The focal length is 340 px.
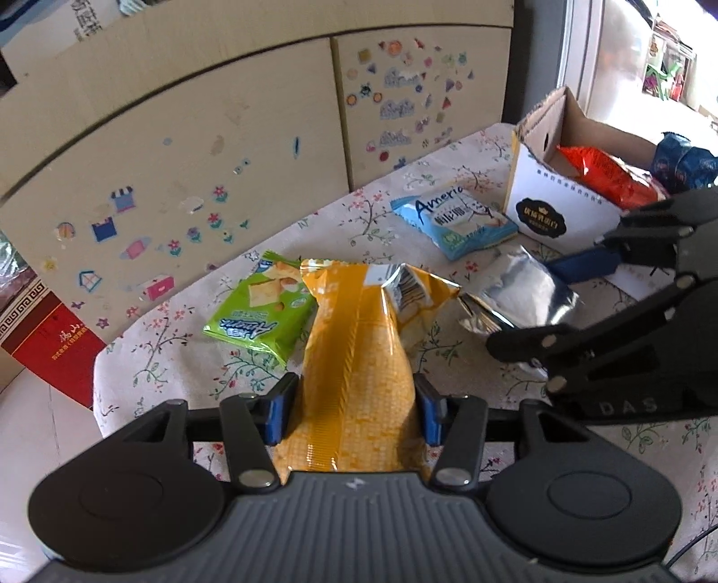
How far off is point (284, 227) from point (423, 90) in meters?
0.190

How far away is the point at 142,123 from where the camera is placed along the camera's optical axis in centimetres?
15.3

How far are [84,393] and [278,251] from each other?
1.512 feet

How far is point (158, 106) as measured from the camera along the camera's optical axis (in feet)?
0.499

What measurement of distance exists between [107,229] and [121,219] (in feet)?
0.042

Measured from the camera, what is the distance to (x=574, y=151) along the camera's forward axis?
0.216 m

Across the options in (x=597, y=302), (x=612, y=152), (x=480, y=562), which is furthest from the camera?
(x=612, y=152)

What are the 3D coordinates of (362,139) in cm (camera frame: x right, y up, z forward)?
(0.7, 14.3, 27.2)

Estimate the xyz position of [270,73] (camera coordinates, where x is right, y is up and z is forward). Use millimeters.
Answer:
(-58, 155, 183)

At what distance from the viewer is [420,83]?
264 mm

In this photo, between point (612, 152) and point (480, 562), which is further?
point (612, 152)

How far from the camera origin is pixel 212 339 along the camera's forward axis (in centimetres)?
21.7

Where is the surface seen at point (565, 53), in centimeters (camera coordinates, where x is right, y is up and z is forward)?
(28.8, 34.0, 29.1)

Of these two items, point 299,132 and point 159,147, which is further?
point 299,132

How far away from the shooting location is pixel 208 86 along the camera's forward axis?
0.165 m

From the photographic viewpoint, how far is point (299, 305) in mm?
207

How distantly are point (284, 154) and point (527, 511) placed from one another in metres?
0.257

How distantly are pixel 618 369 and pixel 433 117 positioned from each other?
1.024ft

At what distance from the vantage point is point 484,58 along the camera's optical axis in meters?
0.286

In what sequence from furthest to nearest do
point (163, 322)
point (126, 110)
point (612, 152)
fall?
point (612, 152)
point (163, 322)
point (126, 110)

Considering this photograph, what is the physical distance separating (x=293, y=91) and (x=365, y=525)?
0.250 meters

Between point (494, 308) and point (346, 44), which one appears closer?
point (494, 308)

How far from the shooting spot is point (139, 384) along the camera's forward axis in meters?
0.197
